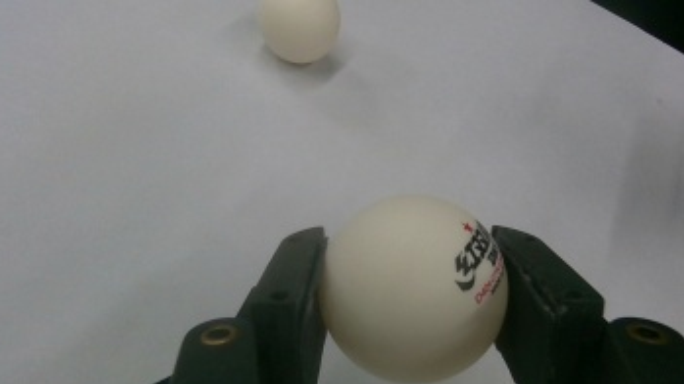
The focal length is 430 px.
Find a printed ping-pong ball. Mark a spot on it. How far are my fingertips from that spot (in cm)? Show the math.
Where the fingertips would meet: at (405, 259), depth ≈ 11.2 cm
Printed ping-pong ball: at (414, 283), depth ≈ 6.2 cm
Ahead = object depth − fingertip depth = 6.2 − 11.2 = -5.0 cm
Right of the fingertips ≈ -0.3 cm
Down from the fingertips ≈ 0.0 cm
Total distance = √(ahead² + right² + down²) = √((-5.0)² + (-0.3)² + 0.0²) = 5.0 cm
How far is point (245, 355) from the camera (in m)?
0.062
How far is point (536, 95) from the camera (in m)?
0.258
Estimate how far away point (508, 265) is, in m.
0.081
